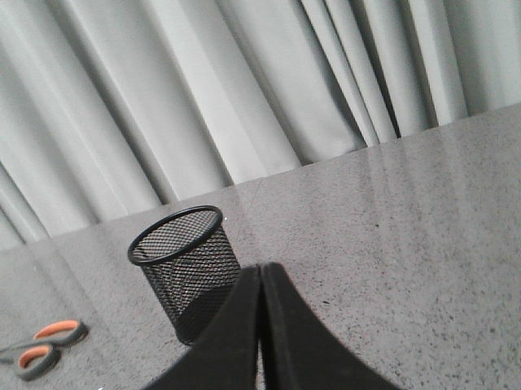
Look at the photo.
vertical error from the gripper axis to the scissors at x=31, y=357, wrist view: 25.3 cm down.
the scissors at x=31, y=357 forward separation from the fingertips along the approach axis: 24.5 cm.
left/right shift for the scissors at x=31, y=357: 24.7 cm left.
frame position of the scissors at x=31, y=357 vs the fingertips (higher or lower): Lower.
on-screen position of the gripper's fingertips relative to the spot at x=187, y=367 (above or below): Above.
